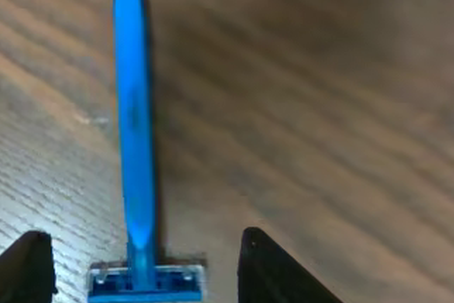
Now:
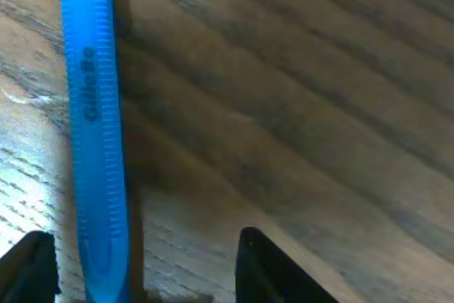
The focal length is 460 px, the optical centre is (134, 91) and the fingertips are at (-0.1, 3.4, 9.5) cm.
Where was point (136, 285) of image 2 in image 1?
[158, 244]
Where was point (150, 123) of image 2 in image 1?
[167, 137]
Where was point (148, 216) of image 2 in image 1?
[167, 198]
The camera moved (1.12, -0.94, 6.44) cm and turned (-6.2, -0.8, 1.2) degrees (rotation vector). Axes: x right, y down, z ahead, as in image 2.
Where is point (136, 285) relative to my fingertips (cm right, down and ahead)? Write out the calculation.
Same point in image 1: (158, 244)
Lens distortion: small
Corrected for the turn = (158, 244) rotated by (6.2, 0.8, -1.2) degrees = (166, 190)
Shift in y = 190 - 285 = -95 px
Pixels from centre = 190 - 91 = 99 px
Depth = (focal length * move down - pixels from centre * move ahead) / shift = (460 * (-0.94) - 99 * 6.44) / (-95) = (-432.4 - 637.56) / (-95) = -1069.96 / (-95) = 11.3 cm
Right of the camera = (x - centre x) * depth / focal length = (136 - 134) * 11.3 / 460 = 0.0 cm
Down from the camera = (y - centre y) * depth / focal length = (285 - 91) * 11.3 / 460 = 4.8 cm
Offset = (right, down, depth) - fingertips = (0.0, 4.8, 11.3) - (-0.1, 3.4, 9.5) = (0.1, 1.4, 1.8) cm
Between the fingers? no
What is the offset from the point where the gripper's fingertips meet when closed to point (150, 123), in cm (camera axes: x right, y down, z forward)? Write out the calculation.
Same point in image 1: (167, 137)
Lens distortion: small
Corrected for the turn = (167, 137) rotated by (6.2, 0.8, -1.2) degrees = (174, 86)
Shift in y = 86 - 123 = -37 px
Pixels from centre = 86 - 91 = -5 px
Depth = (focal length * move down - pixels from centre * move ahead) / shift = (460 * (-0.94) - (-5) * 6.44) / (-37) = (-432.4 - (-32.2)) / (-37) = -400.2 / (-37) = 10.8 cm
Right of the camera = (x - centre x) * depth / focal length = (150 - 134) * 10.8 / 460 = 0.4 cm
Down from the camera = (y - centre y) * depth / focal length = (123 - 91) * 10.8 / 460 = 0.8 cm
Offset = (right, down, depth) - fingertips = (0.4, 0.8, 10.8) - (-0.1, 3.4, 9.5) = (0.5, -2.6, 1.3) cm
Between the fingers? no
